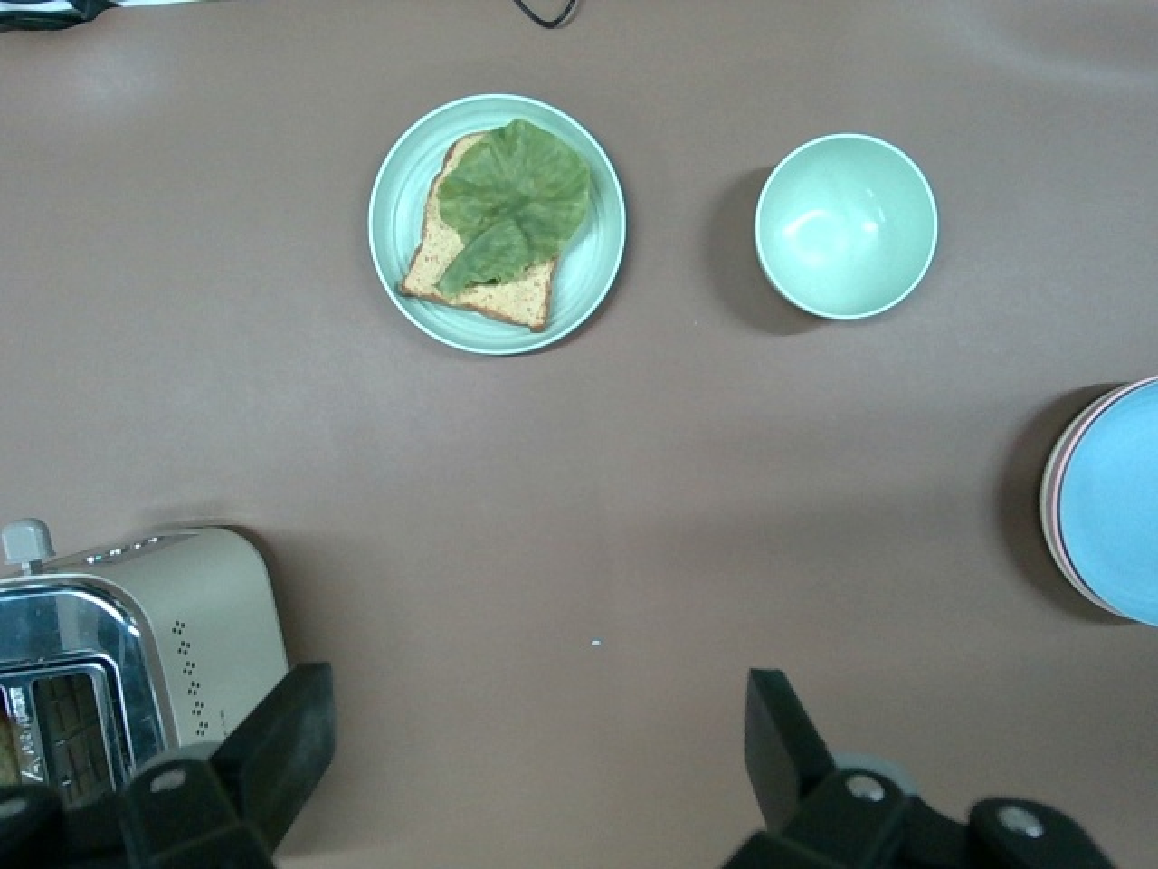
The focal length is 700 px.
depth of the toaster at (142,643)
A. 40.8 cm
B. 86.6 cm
A. 40.8 cm
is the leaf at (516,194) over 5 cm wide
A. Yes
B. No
A. Yes
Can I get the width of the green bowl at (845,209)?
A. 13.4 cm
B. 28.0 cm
A. 13.4 cm
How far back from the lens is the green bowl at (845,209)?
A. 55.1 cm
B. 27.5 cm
A. 55.1 cm
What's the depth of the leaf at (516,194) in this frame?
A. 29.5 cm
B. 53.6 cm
B. 53.6 cm
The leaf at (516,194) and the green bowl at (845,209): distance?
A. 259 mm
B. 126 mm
A. 259 mm
